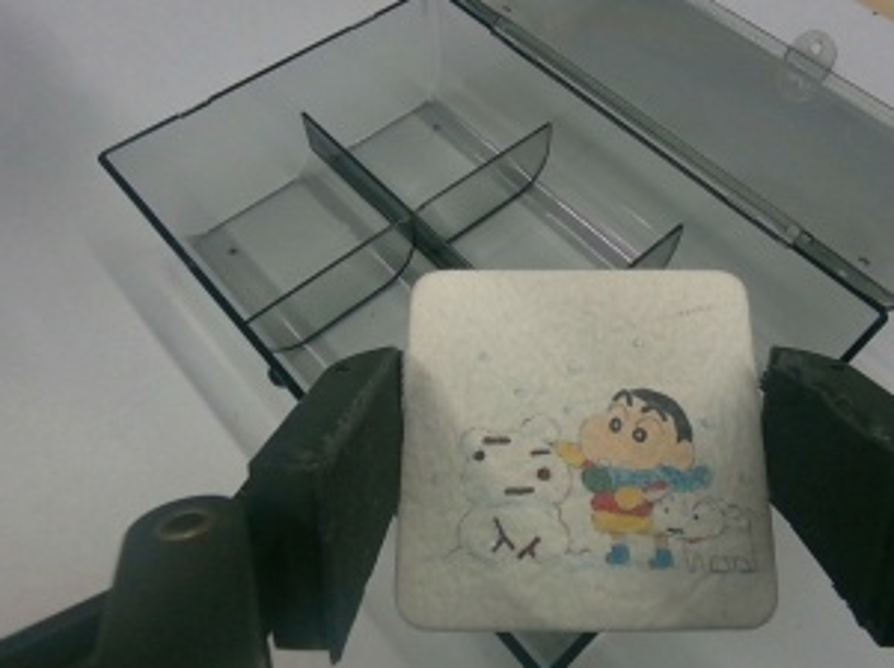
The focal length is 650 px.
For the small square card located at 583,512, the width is 5.1 centimeters.
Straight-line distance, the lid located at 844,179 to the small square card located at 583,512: 20.9 centimeters.
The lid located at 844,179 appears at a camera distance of 24.3 centimeters.
